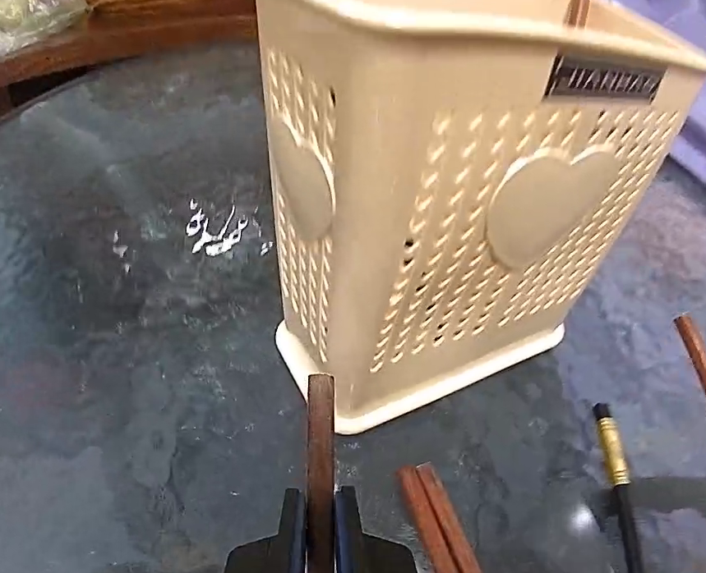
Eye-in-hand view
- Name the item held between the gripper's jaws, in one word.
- Chopstick
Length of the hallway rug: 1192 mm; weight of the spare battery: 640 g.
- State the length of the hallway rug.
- 1192 mm
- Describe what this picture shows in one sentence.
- A gripper holds a brown wooden stick in front of a cream perforated holder with heart shapes on its sides, with more sticks lying on a dark, shiny tabletop.
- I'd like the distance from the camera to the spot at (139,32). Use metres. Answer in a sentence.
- The camera is 0.57 metres from the spot at (139,32).
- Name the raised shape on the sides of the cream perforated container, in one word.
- Heart
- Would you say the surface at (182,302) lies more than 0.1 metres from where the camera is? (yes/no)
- yes
